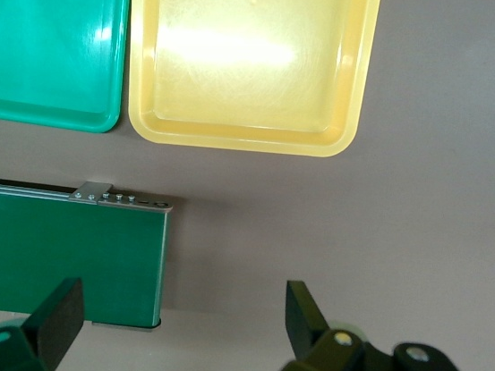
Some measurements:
Side of the gripper the green tray located at column 24, row 25 is on (as seen in the image): left
The yellow tray located at column 251, row 37, as compared with the green tray located at column 24, row 25, is found further to the right in the image.
